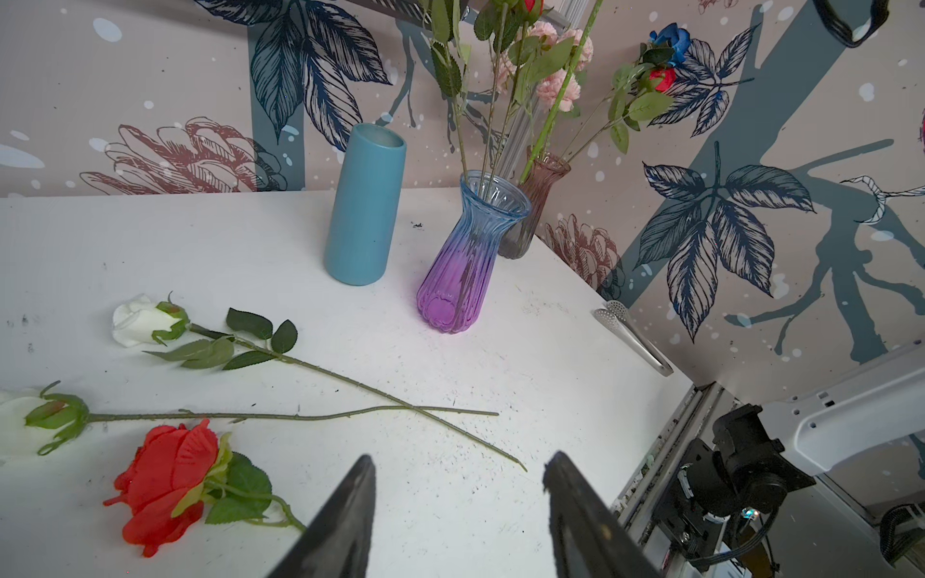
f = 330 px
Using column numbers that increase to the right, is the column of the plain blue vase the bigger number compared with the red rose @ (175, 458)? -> yes
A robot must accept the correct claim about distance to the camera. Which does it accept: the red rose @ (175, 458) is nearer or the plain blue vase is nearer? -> the red rose is nearer
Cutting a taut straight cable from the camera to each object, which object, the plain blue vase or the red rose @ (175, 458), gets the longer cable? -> the plain blue vase
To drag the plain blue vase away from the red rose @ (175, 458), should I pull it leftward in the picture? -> no
